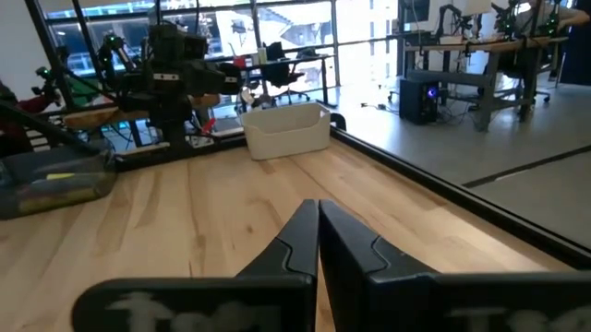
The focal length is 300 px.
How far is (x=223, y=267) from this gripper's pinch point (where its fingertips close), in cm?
28.1

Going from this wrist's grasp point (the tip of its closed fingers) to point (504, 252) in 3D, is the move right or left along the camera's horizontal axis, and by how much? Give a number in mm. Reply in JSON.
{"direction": "right", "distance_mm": 221}

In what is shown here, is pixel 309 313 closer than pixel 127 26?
Yes

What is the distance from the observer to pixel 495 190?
1.97 m

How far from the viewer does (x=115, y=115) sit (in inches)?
60.67

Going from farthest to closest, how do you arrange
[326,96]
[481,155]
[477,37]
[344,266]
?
[326,96] → [477,37] → [481,155] → [344,266]

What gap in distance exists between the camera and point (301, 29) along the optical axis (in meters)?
4.57

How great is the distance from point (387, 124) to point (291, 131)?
3151 millimetres

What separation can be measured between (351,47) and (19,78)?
429.3 cm

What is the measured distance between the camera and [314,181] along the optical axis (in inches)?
21.12

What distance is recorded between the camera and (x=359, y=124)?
3691 mm

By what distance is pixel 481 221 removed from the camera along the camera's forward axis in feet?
1.24

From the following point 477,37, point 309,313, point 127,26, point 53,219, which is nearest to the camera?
point 309,313

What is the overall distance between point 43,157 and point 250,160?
0.43 metres

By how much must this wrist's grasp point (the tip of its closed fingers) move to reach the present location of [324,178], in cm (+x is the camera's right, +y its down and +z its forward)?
(4.6, 0.8, 43.5)

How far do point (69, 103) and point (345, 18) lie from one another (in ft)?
13.63

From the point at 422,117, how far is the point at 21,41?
436.9 cm

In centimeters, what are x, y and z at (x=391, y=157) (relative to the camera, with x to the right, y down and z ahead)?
(18.1, -1.2, 55.8)

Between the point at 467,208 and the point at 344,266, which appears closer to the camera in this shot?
the point at 344,266

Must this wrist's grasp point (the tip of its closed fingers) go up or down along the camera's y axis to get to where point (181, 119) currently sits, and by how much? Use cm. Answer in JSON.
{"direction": "up", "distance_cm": 12.0}

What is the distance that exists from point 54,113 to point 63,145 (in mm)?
1171

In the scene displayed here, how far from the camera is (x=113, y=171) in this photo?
0.62 m

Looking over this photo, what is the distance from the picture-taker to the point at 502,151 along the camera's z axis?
2534 mm

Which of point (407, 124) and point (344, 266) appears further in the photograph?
point (407, 124)

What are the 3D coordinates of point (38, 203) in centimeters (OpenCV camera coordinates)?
(-44.9, 7.0, 52.4)

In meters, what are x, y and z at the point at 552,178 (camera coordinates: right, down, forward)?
(1.774, 0.103, 2.035)

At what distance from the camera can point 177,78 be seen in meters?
0.55
